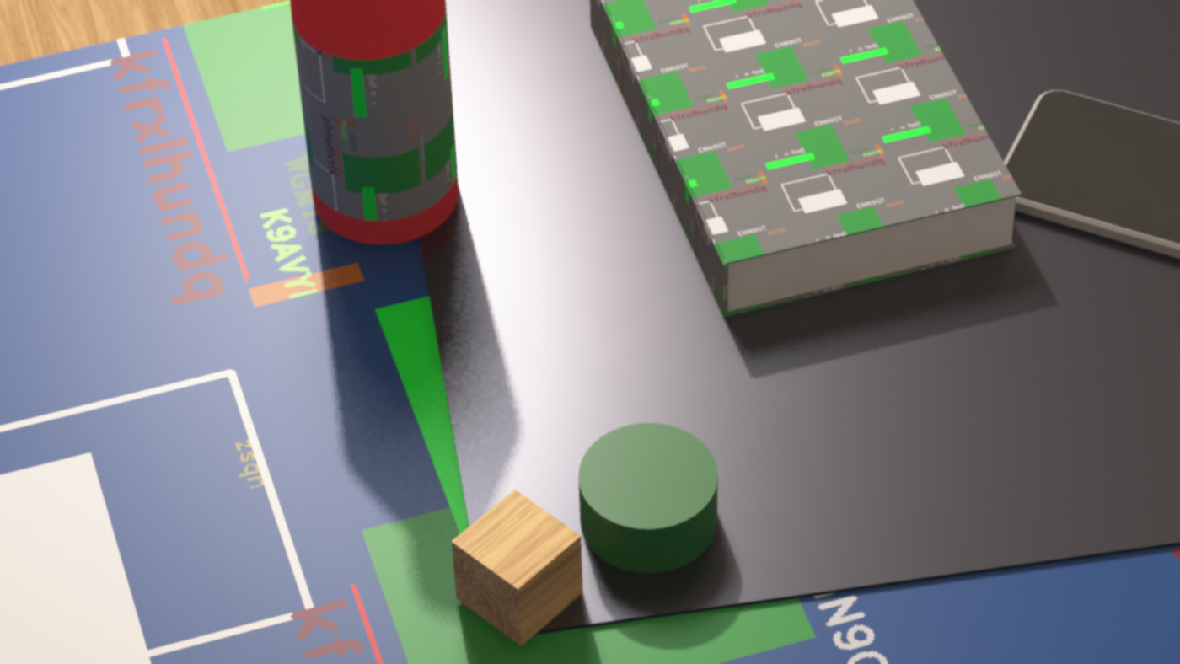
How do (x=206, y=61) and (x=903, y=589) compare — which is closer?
(x=903, y=589)

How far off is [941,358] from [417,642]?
26.3 cm

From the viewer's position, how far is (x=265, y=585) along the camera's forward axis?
1.346 meters

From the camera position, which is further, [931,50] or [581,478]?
[931,50]

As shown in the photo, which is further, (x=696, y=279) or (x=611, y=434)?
(x=696, y=279)

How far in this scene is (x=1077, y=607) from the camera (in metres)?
1.329

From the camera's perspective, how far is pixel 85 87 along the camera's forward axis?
1550 mm

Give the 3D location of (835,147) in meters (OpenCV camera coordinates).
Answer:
(0.108, -0.081, 1.460)

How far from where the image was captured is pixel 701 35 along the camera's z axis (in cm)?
151.2

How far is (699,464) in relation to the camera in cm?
134.5

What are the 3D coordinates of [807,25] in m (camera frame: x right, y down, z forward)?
(0.099, -0.139, 1.515)

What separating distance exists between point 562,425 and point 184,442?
0.159 m

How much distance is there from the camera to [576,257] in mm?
1465

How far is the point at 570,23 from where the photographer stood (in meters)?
1.570

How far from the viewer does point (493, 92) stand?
153.8 cm

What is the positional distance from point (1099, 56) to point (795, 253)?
21.4cm

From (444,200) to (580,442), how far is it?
0.146m
